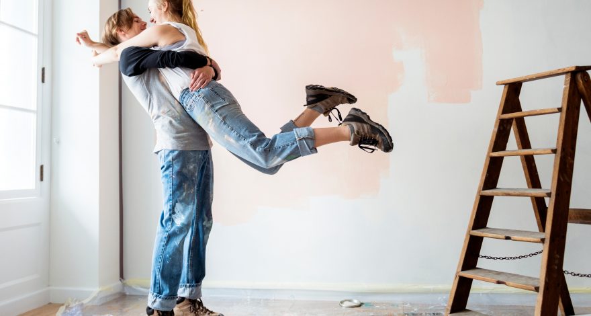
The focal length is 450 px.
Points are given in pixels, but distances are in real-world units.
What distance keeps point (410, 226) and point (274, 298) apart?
96cm

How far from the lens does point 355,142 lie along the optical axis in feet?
5.92

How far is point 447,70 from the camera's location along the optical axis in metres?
2.75

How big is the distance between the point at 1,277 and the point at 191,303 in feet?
4.01

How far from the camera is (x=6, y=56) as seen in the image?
2594 mm

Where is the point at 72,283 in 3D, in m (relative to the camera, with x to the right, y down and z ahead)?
(-1.41, 0.79, 2.84)

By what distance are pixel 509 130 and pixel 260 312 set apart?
5.49 ft

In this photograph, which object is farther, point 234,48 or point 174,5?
point 234,48

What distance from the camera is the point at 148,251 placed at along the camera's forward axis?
306cm

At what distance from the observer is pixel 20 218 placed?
2635mm

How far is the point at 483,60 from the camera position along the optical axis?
2.72 m

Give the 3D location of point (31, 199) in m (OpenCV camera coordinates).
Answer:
(-1.60, 0.25, 2.72)

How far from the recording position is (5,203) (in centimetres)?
252

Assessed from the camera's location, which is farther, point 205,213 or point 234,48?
point 234,48

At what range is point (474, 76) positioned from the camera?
2725mm

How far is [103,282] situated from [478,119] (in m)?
2.55

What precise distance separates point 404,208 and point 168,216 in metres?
1.47

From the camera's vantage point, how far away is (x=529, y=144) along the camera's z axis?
2289mm

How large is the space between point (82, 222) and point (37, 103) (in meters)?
0.80

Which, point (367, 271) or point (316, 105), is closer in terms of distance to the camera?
point (316, 105)

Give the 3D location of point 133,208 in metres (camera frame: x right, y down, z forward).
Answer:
(-1.11, 0.35, 3.08)
